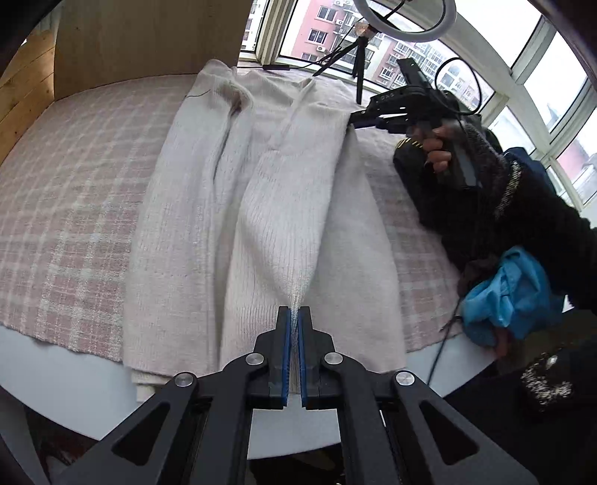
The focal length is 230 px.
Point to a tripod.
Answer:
(358, 56)

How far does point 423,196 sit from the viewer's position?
0.30m

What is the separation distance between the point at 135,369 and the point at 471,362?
1.306 feet

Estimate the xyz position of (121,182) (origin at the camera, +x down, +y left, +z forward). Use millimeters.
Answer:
(-88, 219, 215)

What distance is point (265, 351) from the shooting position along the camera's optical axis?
0.09 meters

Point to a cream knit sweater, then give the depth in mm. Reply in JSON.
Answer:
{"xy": [283, 209], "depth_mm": 187}

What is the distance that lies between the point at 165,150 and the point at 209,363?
0.24 metres

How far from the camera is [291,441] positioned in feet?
0.49

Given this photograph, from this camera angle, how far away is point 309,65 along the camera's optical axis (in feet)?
1.59

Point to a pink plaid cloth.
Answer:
[74,194]

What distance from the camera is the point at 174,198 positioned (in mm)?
203

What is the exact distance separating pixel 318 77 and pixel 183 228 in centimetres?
57.2

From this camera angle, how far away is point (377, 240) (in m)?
0.27

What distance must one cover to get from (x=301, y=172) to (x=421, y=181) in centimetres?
21.2

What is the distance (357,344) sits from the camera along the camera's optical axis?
203mm

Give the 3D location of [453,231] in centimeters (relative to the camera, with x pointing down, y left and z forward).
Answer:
(-3.1, -23.7, 28.5)

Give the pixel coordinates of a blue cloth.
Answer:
(510,295)

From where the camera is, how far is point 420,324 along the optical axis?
234 mm

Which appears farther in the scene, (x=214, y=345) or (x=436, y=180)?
(x=436, y=180)

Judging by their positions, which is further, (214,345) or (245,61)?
(245,61)

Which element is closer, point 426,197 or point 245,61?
point 426,197

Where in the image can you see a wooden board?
(141, 37)
